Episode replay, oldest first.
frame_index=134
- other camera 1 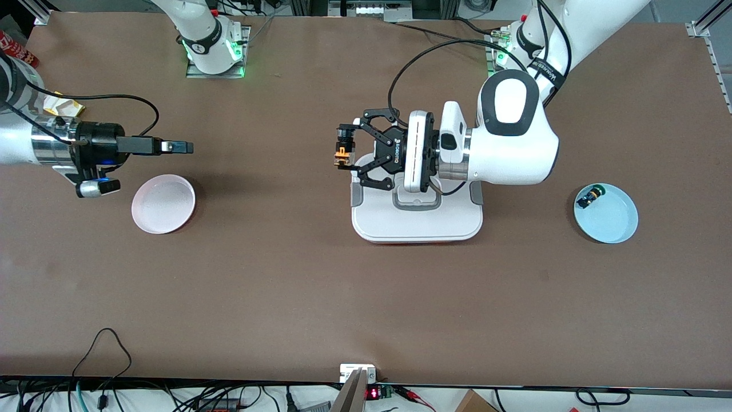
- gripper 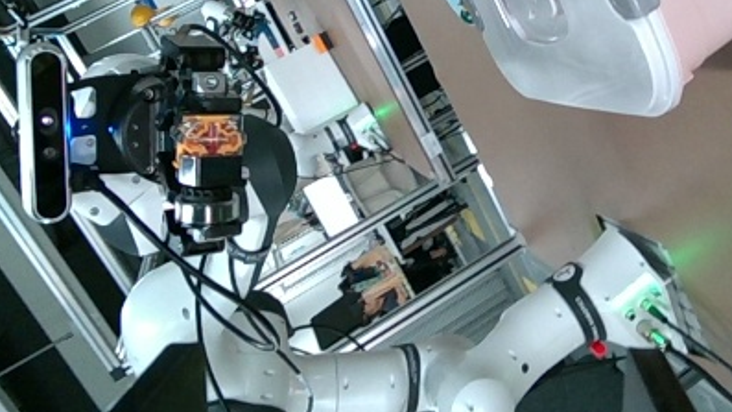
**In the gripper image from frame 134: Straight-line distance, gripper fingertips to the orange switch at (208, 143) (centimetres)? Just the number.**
35.2

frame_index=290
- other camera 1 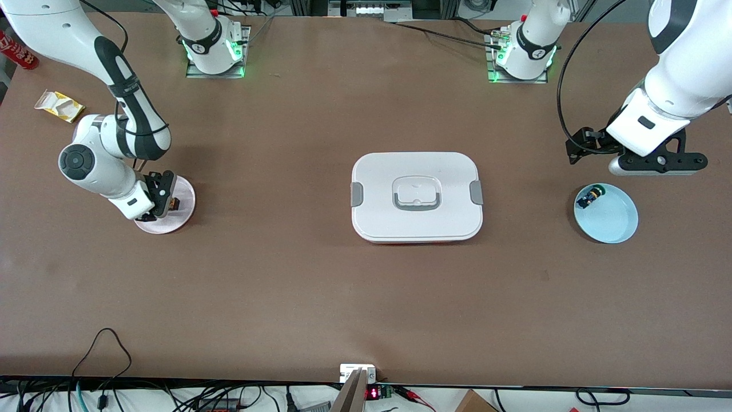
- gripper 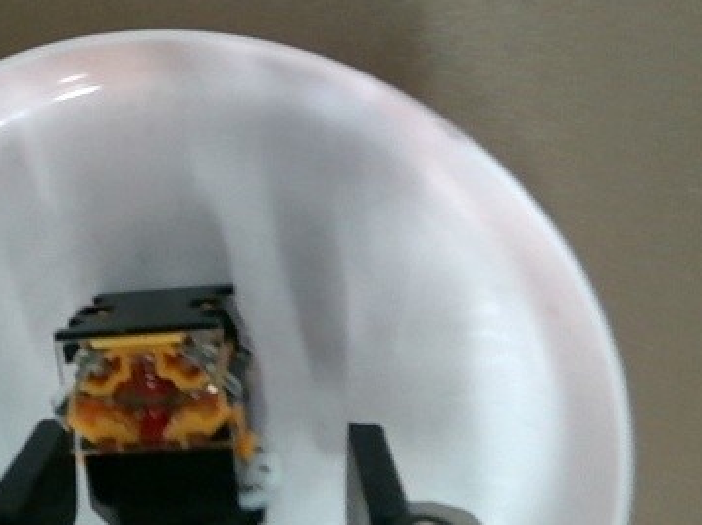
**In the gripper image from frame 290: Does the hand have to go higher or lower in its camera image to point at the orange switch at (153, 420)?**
up

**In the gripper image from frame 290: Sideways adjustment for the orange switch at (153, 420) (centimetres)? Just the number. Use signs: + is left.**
+1.1

